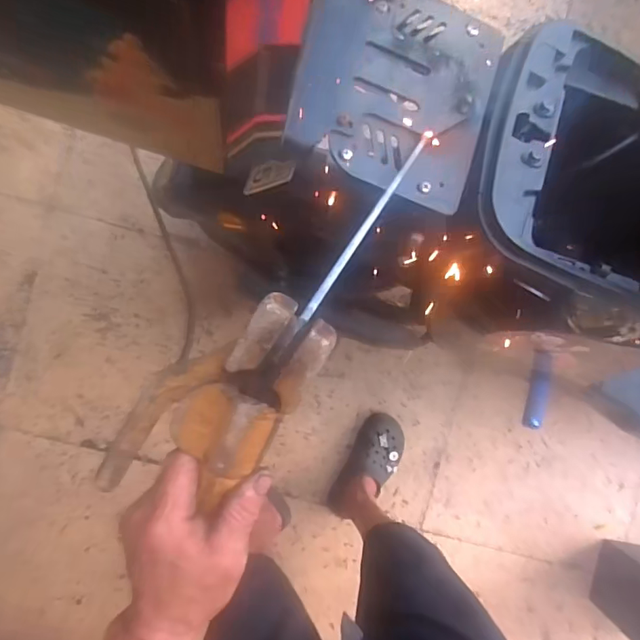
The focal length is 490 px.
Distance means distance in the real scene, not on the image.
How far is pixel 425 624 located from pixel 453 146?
514 mm

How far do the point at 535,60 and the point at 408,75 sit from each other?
0.13m

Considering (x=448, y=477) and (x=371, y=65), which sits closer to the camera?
(x=371, y=65)

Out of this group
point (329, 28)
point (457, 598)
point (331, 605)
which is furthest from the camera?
point (331, 605)

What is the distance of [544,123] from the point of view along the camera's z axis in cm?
50.0

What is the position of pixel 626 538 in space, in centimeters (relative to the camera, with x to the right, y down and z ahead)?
(69.9, 50.0, 111.5)

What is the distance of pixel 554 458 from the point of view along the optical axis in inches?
44.85

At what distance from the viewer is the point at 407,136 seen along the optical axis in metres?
0.47

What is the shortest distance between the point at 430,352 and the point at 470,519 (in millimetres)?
403

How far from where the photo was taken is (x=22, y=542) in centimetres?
111.9

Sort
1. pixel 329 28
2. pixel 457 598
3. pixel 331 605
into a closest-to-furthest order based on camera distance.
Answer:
pixel 329 28
pixel 457 598
pixel 331 605

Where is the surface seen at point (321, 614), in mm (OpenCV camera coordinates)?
(4, 663, 1078)

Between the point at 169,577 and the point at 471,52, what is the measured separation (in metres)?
0.53

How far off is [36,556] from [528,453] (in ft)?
3.88

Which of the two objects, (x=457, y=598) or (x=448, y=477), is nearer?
(x=457, y=598)

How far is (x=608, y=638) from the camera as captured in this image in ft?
3.65

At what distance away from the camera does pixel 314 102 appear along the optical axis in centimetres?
44.1

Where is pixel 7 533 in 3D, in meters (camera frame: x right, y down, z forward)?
(-0.728, 0.498, 1.107)

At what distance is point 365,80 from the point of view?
0.47 meters

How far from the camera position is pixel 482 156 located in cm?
47.7

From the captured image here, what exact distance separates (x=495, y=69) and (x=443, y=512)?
0.94 metres

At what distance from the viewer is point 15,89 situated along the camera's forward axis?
32.1cm

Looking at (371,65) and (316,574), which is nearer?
(371,65)
